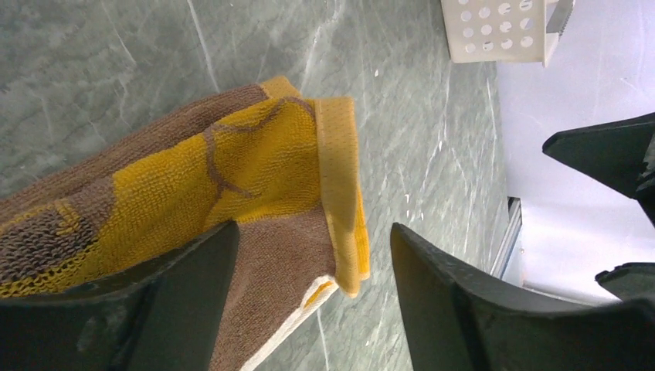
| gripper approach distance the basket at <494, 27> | 20.3 cm |
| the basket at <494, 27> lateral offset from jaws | Right by 14.7 cm |
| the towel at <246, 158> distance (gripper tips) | 4.1 cm |
